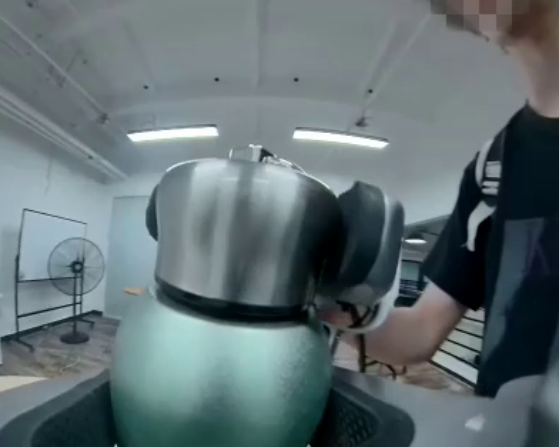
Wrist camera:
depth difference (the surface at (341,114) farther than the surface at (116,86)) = 1.08 meters
